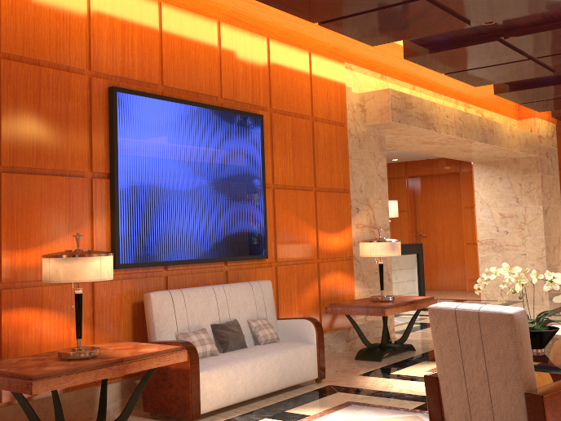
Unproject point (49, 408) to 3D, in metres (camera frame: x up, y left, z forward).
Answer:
(-1.42, 1.66, 5.19)

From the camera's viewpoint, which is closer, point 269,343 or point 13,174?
point 13,174

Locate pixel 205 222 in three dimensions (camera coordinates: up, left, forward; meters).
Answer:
(-0.11, 0.67, 6.51)

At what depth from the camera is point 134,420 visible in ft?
18.0

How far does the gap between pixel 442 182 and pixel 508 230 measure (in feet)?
9.38

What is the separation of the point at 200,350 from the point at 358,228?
12.1 feet

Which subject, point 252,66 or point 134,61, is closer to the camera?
point 134,61

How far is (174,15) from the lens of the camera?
637cm

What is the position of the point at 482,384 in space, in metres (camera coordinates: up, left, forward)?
(-0.86, -1.00, 3.68)

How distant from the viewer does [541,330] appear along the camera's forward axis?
508cm

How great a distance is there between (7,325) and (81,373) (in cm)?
91

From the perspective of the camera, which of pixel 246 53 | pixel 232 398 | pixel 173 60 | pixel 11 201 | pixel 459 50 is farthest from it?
pixel 459 50

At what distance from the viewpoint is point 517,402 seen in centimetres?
353

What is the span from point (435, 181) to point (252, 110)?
10.6 m

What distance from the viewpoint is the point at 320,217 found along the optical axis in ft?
26.8

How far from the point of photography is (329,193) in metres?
8.37

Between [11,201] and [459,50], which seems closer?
[11,201]

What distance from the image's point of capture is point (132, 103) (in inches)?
230

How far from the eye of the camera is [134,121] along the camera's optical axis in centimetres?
586

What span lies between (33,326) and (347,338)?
441 cm

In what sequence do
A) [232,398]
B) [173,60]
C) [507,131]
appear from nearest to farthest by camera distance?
[232,398]
[173,60]
[507,131]

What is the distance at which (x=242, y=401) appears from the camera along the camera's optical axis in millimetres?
5758

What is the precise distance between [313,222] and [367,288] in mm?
1478
